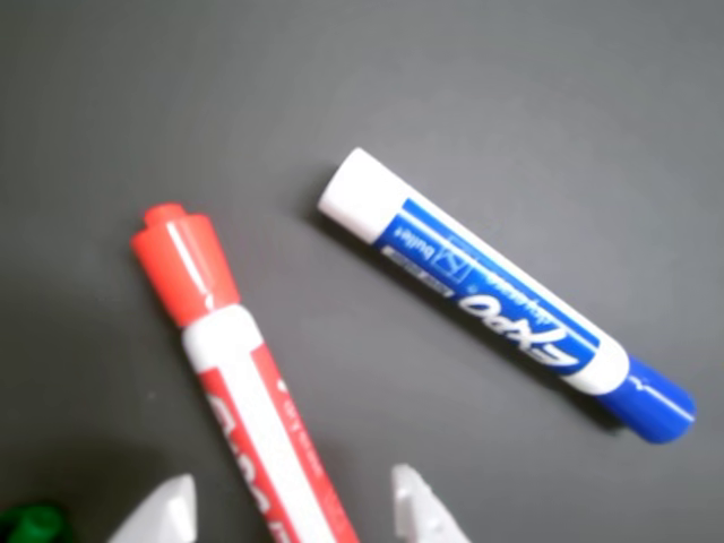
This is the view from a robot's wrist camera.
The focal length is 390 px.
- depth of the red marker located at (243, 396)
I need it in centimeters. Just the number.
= 8.9
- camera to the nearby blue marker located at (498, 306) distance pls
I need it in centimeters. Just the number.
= 10.0
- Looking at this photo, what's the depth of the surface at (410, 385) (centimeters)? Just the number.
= 11.2
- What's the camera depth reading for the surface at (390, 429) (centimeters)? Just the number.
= 11.1
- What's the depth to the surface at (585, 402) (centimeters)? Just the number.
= 11.9
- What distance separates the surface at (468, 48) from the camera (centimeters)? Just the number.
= 11.7
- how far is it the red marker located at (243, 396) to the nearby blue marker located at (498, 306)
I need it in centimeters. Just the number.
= 6.6
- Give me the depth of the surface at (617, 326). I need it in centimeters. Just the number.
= 12.1
